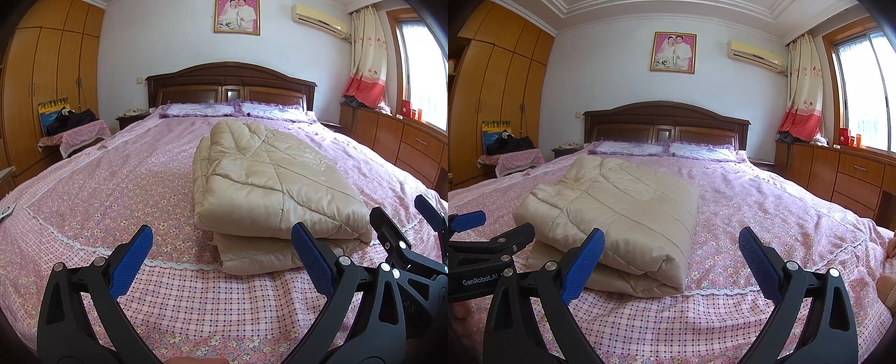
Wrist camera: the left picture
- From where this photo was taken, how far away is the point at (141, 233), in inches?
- Maybe 3.6 inches.
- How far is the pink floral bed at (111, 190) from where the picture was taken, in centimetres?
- The camera is 30.0 centimetres from the pink floral bed at (111, 190).
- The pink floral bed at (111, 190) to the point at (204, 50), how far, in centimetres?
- About 201.2 centimetres apart.
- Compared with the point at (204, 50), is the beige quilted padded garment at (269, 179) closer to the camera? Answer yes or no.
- Yes.
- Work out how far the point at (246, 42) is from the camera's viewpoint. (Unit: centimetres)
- Looks like 153.3 centimetres.
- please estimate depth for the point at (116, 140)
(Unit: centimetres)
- It's roughly 71.8 centimetres from the lens.
